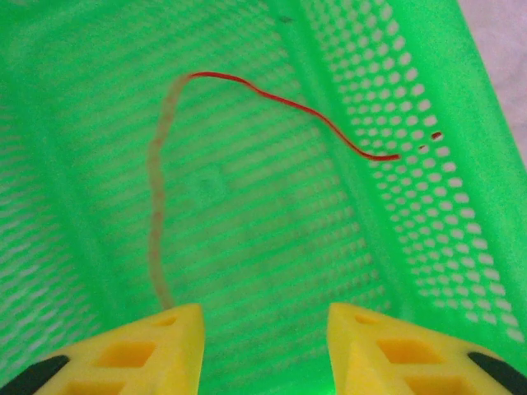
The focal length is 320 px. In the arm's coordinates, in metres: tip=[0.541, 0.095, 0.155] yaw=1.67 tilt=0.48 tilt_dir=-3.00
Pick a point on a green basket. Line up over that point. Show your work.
Green basket: at (286, 225)
Going straight down, the gripper lands at: (268, 252)
Error right in the picture ≈ 0.012 m
Error up in the picture ≈ 0.019 m
Picture right, in the arm's axes = (cos(yaw), sin(yaw)) = (cos(1.67), sin(1.67)) = (-0.099, 0.995)
Picture up, in the arm's axes = (-sin(yaw), cos(yaw)) = (-0.995, -0.099)
Move = error right × picture right + error up × picture up = 0.012 × (-0.099, 0.995) + 0.019 × (-0.995, -0.099) = (-0.020, 0.010) m
Goal = tip + move = (0.541, 0.095) + (-0.020, 0.010) = (0.521, 0.105) m
Distance to move = √((-0.020)² + 0.010²) = 0.022 m
Lined up before the move (within 0.02 m)? 0.022 ≥ 0.02, so no
